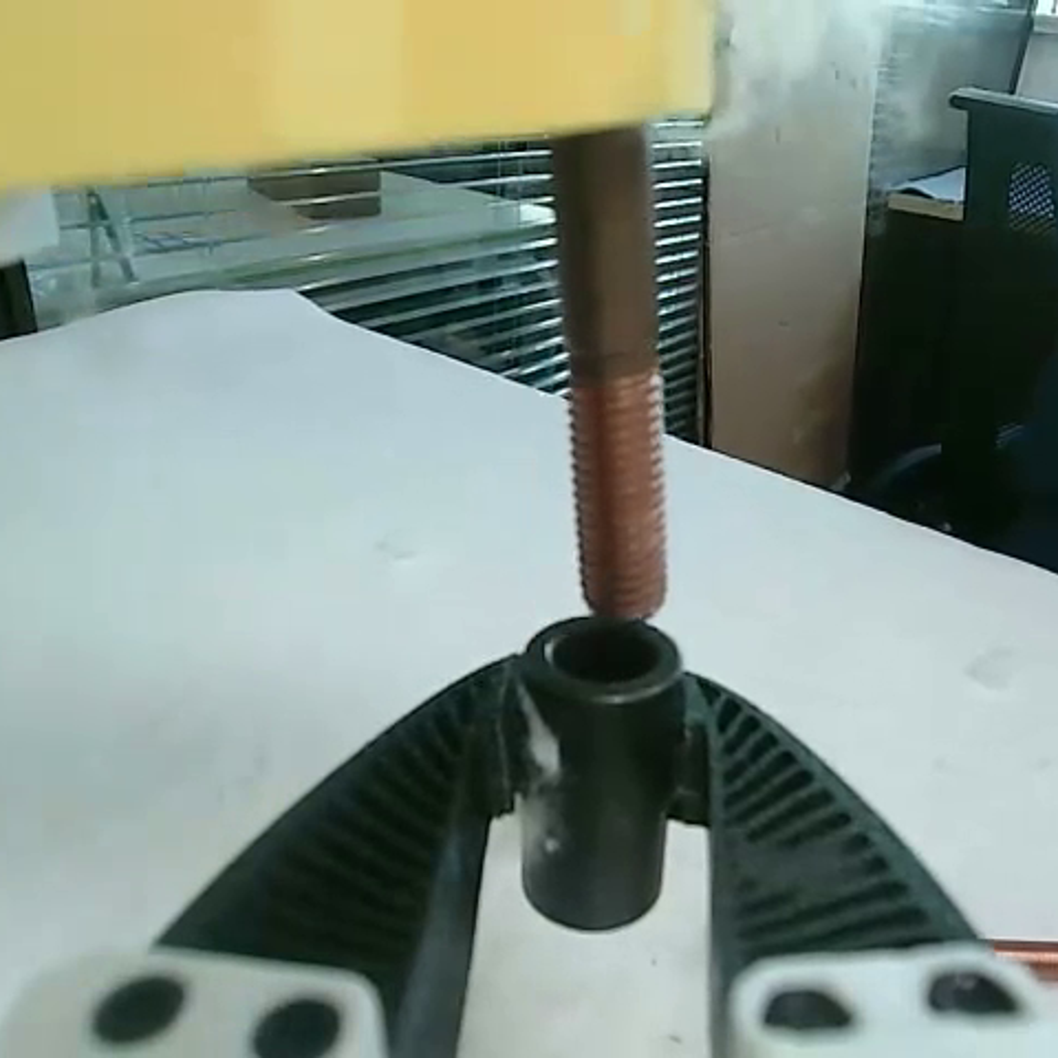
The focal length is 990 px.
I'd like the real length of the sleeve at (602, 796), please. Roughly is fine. 41 mm
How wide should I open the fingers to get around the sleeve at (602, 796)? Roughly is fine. 22 mm
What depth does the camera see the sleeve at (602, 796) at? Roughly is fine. 121 mm
